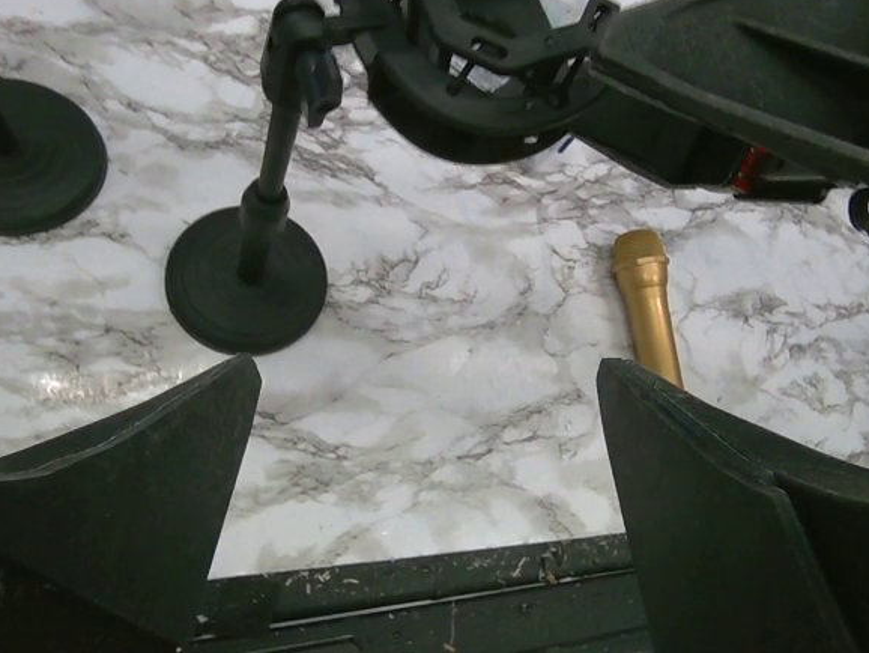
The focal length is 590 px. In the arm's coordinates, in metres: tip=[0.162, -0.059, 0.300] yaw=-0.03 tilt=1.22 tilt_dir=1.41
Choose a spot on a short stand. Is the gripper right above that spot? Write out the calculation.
Short stand: at (39, 160)
Spot straight below the gripper: (299, 451)
Gap right in the picture ≈ -0.183 m
Gap up in the picture ≈ 0.177 m
Picture right, in the arm's axes = (cos(yaw), sin(yaw)) = (cos(-0.03), sin(-0.03)) = (1.000, -0.030)
Picture up, in the arm's axes = (-sin(yaw), cos(yaw)) = (0.030, 1.000)
Move = gap right · picture right + gap up · picture up = -0.183 · (1.000, -0.030) + 0.177 · (0.030, 1.000) = (-0.178, 0.182) m
Target = tip + move = (0.162, -0.059) + (-0.178, 0.182) = (-0.016, 0.123) m
Length of the move = √((-0.178)² + 0.182²) = 0.255 m
Lined up (within 0.02 m)? 0.255 ≥ 0.02, so no
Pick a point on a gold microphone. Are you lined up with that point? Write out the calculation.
Gold microphone: at (641, 261)
Spot straight below the gripper: (299, 451)
Gap right in the picture ≈ 0.270 m
Gap up in the picture ≈ 0.164 m
Picture right, in the arm's axes = (cos(yaw), sin(yaw)) = (cos(-0.03), sin(-0.03)) = (1.000, -0.030)
Picture up, in the arm's axes = (-sin(yaw), cos(yaw)) = (0.030, 1.000)
Move = gap right · picture right + gap up · picture up = 0.270 · (1.000, -0.030) + 0.164 · (0.030, 1.000) = (0.275, 0.156) m
Target = tip + move = (0.162, -0.059) + (0.275, 0.156) = (0.437, 0.097) m
Length of the move = √(0.275² + 0.156²) = 0.316 m
Lined up (within 0.02 m)? 0.316 ≥ 0.02, so no
